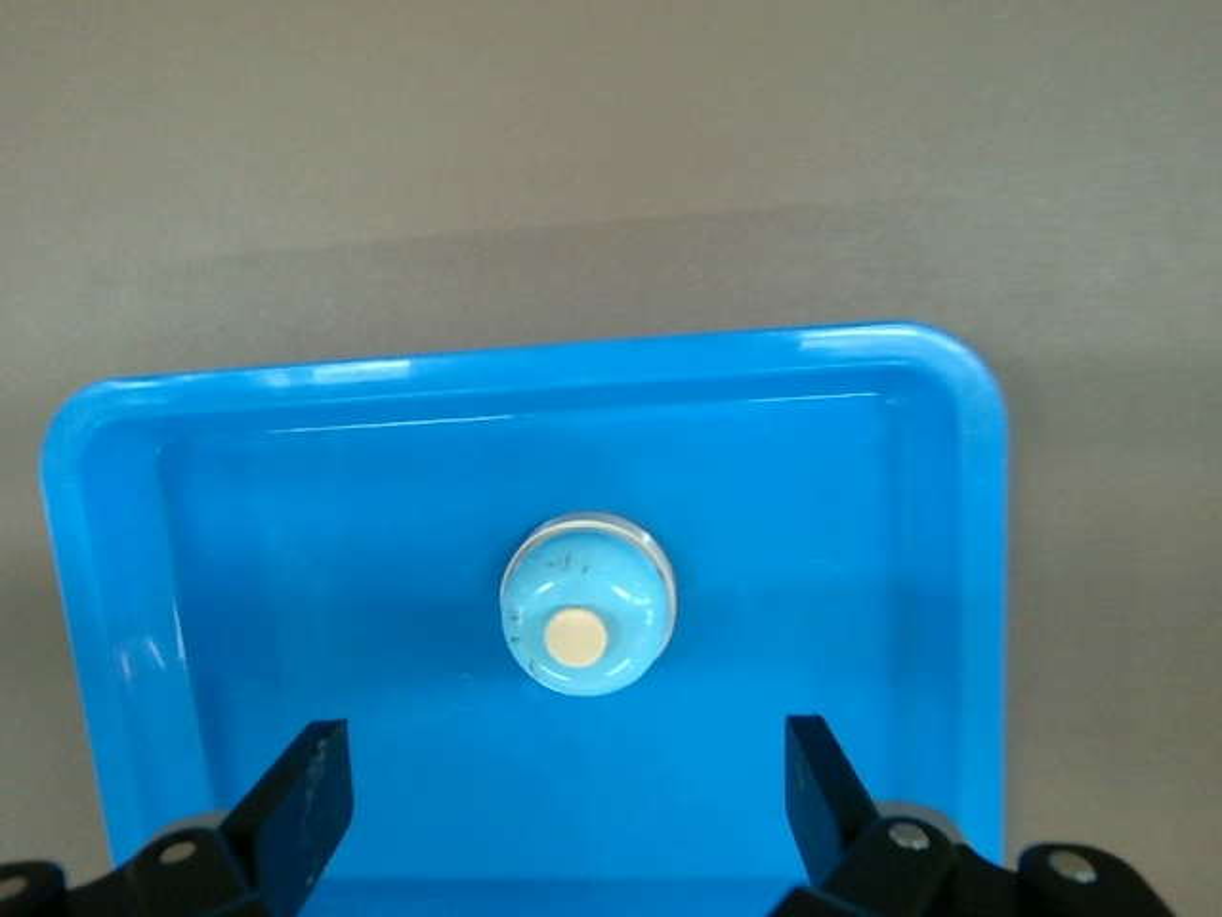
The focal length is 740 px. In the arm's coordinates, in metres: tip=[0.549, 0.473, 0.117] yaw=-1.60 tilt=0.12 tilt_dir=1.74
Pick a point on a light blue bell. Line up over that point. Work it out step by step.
Light blue bell: pixel (587, 604)
Spot straight below the gripper: (607, 613)
Gap right in the picture: about -0.007 m
Gap up in the picture: about 0.003 m
Picture right, in the arm's axes = (cos(yaw), sin(yaw)) = (cos(-1.60), sin(-1.60)) = (-0.029, -1.000)
Picture up, in the arm's axes = (-sin(yaw), cos(yaw)) = (1.000, -0.029)
Move = gap right * picture right + gap up * picture up = -0.007 * (-0.029, -1.000) + 0.003 * (1.000, -0.029) = (0.003, 0.007) m
New position = tip + move = (0.549, 0.473) + (0.003, 0.007) = (0.552, 0.480) m
Length of the move = sqrt(0.003^2 + 0.007^2) = 0.008 m
Lined up before the move (within 0.02 m)? 0.008 < 0.02, so yes
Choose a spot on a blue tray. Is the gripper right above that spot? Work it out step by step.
Blue tray: pixel (518, 365)
Spot straight below the gripper: (607, 613)
Gap right in the picture: about -0.028 m
Gap up in the picture: about 0.079 m
Picture right, in the arm's axes = (cos(yaw), sin(yaw)) = (cos(-1.60), sin(-1.60)) = (-0.029, -1.000)
Picture up, in the arm's axes = (-sin(yaw), cos(yaw)) = (1.000, -0.029)
Move = gap right * picture right + gap up * picture up = -0.028 * (-0.029, -1.000) + 0.079 * (1.000, -0.029) = (0.080, 0.026) m
New position = tip + move = (0.549, 0.473) + (0.080, 0.026) = (0.629, 0.499) m
Length of the move = sqrt(0.080^2 + 0.026^2) = 0.084 m
Lined up (within 0.02 m)? 0.084 >= 0.02, so no
